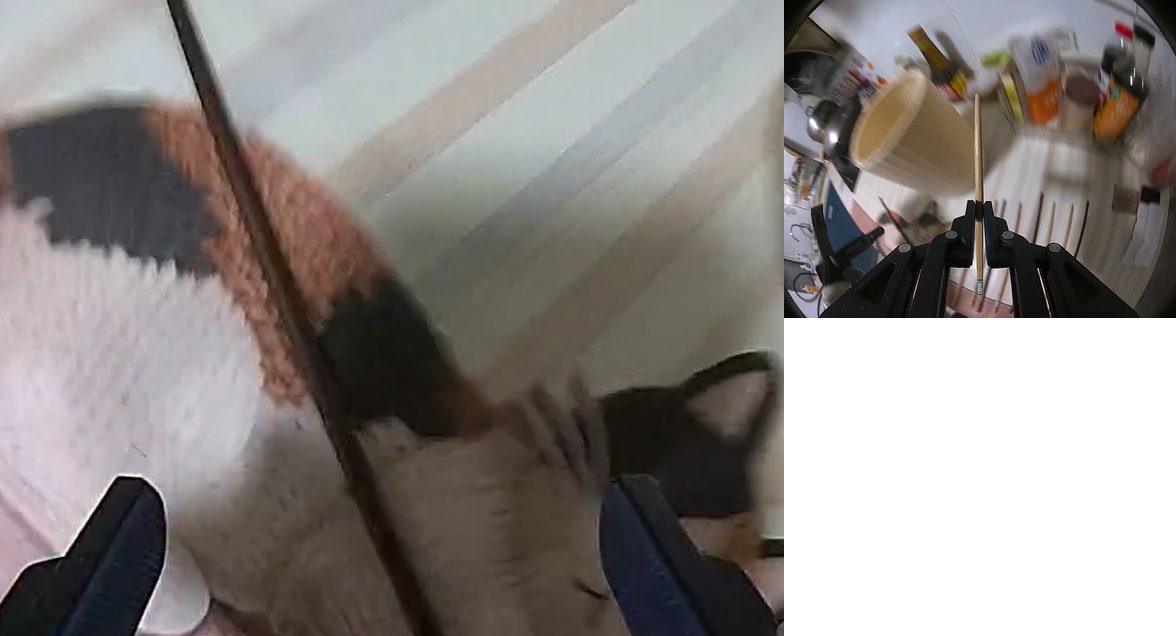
depth from camera for the dark chopstick seen at column 302, row 337
Roughly 17.5 centimeters.

what's the real distance the spot at column 283, row 65 to the dark chopstick seen at column 302, row 337
About 7.0 centimeters, straight-line.

Depth of the spot at column 708, row 442 from the viewer?
The camera is 19.4 centimeters from the spot at column 708, row 442.

From where this photo was taken, how far away is the spot at column 501, row 408?
18.3 centimeters.

Work out how far the spot at column 350, row 501 is from the spot at column 501, row 408.
The distance is about 4.4 centimeters.

what depth is the spot at column 236, row 349 at
The spot at column 236, row 349 sits about 17.1 centimeters away.

In three-dimensional space, how far apart are the spot at column 253, row 432 and the spot at column 236, row 349?
Approximately 1.9 centimeters.

How far away does the spot at column 283, row 65 sit from the point where this was shot?
Approximately 18.1 centimeters.

